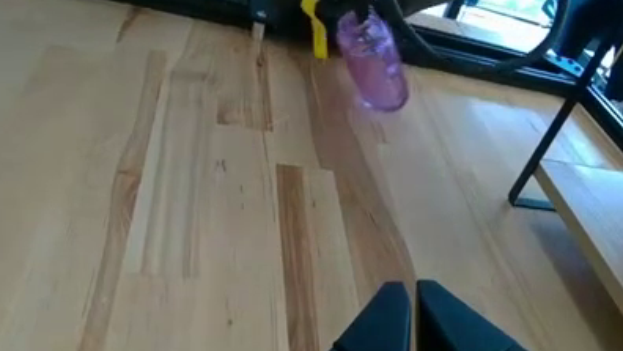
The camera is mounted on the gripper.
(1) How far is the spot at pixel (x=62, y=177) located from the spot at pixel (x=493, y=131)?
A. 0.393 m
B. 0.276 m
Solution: A
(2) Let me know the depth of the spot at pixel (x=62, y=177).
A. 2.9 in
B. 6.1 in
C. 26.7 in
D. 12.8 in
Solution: D
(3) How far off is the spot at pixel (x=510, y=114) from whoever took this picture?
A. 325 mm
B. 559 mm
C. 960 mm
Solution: B
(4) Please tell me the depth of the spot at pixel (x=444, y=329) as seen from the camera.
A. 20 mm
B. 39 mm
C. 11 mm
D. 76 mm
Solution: D
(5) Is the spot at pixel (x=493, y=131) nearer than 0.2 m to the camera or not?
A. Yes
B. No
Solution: B
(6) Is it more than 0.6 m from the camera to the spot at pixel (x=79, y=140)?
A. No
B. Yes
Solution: A
